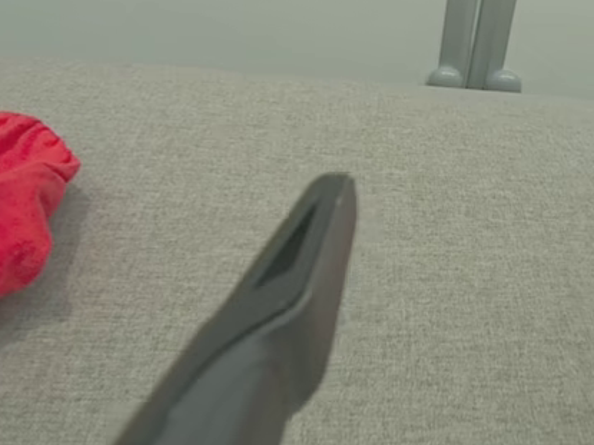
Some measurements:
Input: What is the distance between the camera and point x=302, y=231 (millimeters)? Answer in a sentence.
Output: From the lens, point x=302, y=231 is about 95 millimeters away.
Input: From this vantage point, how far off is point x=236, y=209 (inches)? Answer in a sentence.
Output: Measured from the camera, point x=236, y=209 is 12.0 inches away.
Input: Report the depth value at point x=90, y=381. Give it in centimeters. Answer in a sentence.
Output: Seen from the camera, point x=90, y=381 lies at a depth of 23.7 centimeters.
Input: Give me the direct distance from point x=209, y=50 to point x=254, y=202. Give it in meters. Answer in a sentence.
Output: The estimated distance from point x=254, y=202 to point x=209, y=50 is 0.473 meters.
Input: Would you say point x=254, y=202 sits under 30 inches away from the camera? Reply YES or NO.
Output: YES
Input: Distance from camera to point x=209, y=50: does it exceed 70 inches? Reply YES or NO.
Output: NO
